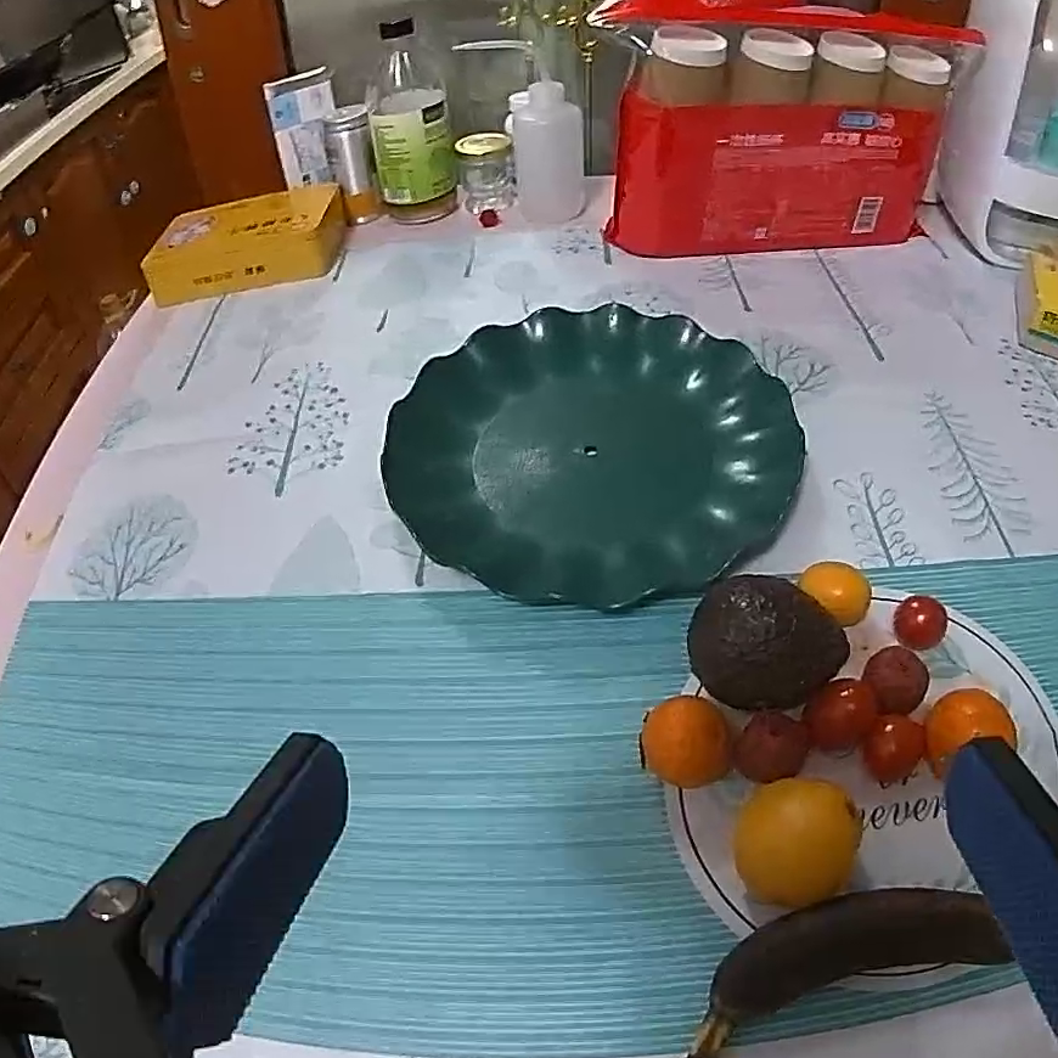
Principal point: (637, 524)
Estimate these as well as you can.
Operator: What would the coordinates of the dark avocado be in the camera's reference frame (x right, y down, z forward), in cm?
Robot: 5.4, 4.6, 30.7
